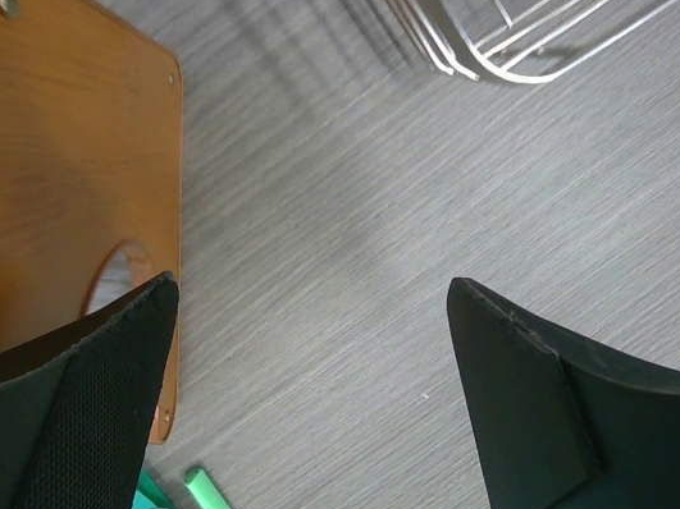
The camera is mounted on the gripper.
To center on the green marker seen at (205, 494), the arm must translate left.
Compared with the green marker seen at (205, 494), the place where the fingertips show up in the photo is higher.
